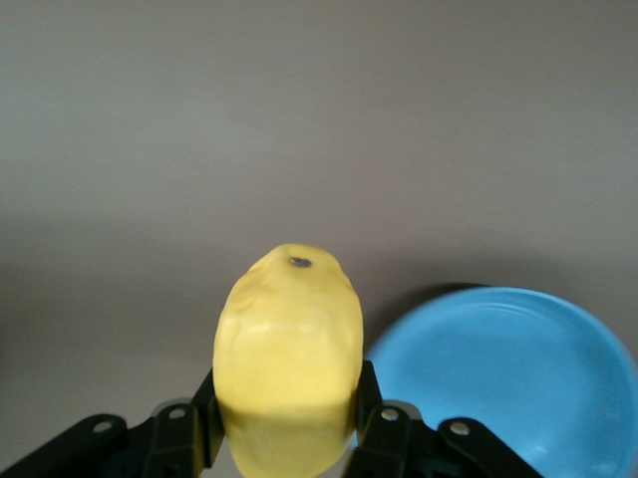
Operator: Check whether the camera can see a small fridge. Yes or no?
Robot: no
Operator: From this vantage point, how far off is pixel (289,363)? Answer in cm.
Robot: 11.4
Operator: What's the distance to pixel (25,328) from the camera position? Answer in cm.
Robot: 31.7
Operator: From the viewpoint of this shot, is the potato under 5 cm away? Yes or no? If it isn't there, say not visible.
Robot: no
